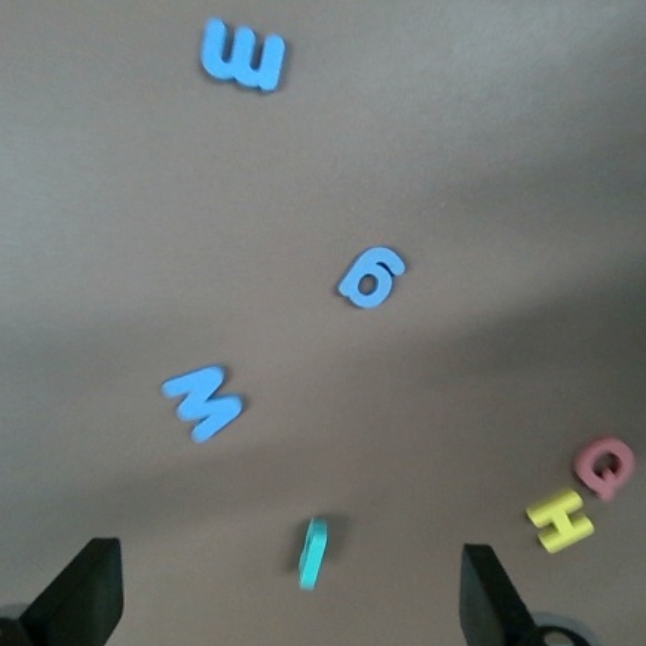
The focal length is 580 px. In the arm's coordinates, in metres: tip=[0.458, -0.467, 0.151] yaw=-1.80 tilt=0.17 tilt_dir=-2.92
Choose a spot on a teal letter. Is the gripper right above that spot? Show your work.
Teal letter: pixel (314, 551)
Where the gripper would land: (288, 398)
Offset right in the image ≈ 0.011 m
Offset up in the image ≈ -0.084 m
Image right, in the arm's axes = (cos(yaw), sin(yaw)) = (cos(-1.80), sin(-1.80)) = (-0.227, -0.974)
Image up, in the arm's axes = (-sin(yaw), cos(yaw)) = (0.974, -0.227)
Move = offset right × image right + offset up × image up = 0.011 × (-0.227, -0.974) + (-0.084) × (0.974, -0.227) = (-0.084, 0.008) m
Goal = tip + move = (0.458, -0.467) + (-0.084, 0.008) = (0.374, -0.459) m
Length of the move = √((-0.084)² + 0.008²) = 0.084 m
Lined up (within 0.02 m)? 0.084 ≥ 0.02, so no
